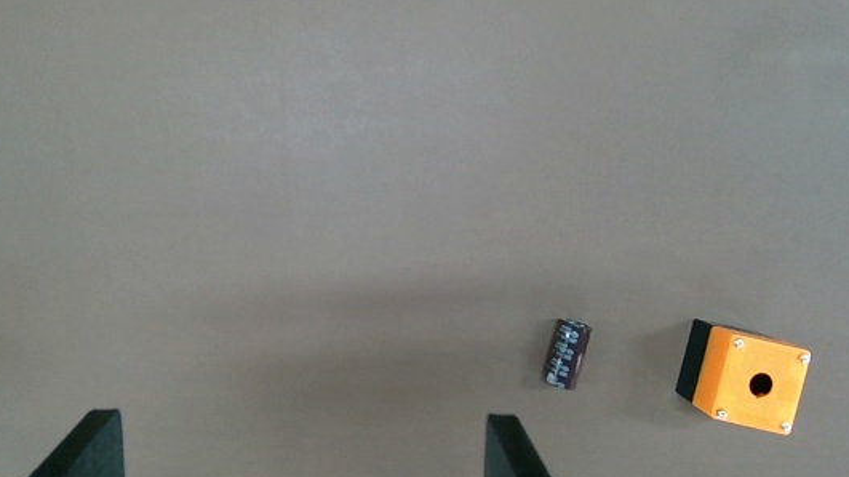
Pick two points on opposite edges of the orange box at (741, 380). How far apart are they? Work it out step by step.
Physical size ≈ 7.9 cm
Opposite edges: (731, 421), (753, 334)
Apparent size = √((753 - 731)² + (421 - 334)²) = 90 px
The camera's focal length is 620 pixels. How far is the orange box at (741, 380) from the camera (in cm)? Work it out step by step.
Depth = focal length · physical size / apparent size = 620 · 7.9 / 90 = 54.4 cm
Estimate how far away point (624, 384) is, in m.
0.605
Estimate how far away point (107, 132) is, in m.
0.599
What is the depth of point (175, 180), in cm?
60.0
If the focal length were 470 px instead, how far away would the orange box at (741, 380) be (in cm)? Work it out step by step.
Depth = focal length · physical size / apparent size = 470 · 7.9 / 90 = 41.3 cm
